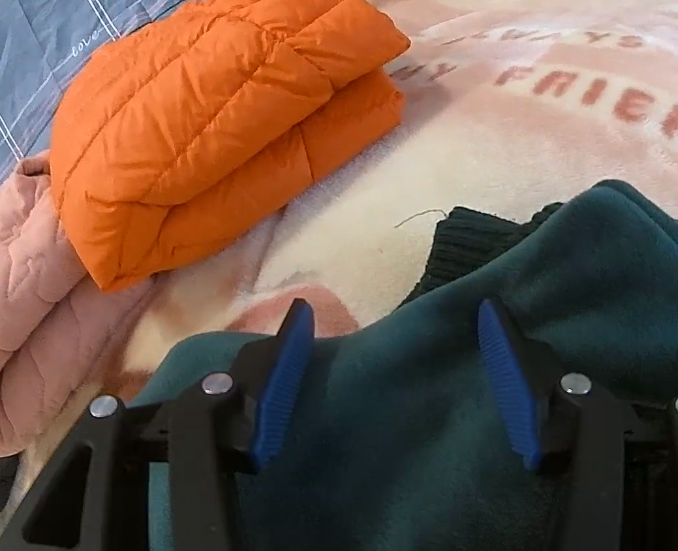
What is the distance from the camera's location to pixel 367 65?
0.626 feet

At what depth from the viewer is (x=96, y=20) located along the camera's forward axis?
0.567 m

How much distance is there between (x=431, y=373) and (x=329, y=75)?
0.498 feet

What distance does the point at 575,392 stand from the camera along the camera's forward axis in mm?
69

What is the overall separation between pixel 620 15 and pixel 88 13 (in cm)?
87.4

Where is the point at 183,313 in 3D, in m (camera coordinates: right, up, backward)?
(-0.096, -0.025, -0.235)

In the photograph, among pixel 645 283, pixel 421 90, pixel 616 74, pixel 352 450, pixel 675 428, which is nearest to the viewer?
pixel 675 428

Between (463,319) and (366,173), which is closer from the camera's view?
(463,319)

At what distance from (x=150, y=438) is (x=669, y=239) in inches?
5.46

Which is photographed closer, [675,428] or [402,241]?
[675,428]

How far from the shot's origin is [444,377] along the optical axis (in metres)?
0.115

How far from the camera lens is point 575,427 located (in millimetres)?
63

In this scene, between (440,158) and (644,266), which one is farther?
(440,158)

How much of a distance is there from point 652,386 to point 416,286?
10.1 centimetres

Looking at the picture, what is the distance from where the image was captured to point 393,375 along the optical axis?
0.118 meters

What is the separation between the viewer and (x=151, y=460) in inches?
2.94

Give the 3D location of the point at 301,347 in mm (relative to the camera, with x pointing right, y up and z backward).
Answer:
(-11, -21, -115)

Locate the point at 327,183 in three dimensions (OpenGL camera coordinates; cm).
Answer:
(-0.7, 5.1, -22.1)

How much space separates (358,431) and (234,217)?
13.9 cm

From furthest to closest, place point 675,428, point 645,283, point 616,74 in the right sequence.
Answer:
point 616,74
point 645,283
point 675,428

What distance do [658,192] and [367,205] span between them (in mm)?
148

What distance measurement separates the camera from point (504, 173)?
0.177m

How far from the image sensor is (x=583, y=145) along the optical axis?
0.165 meters
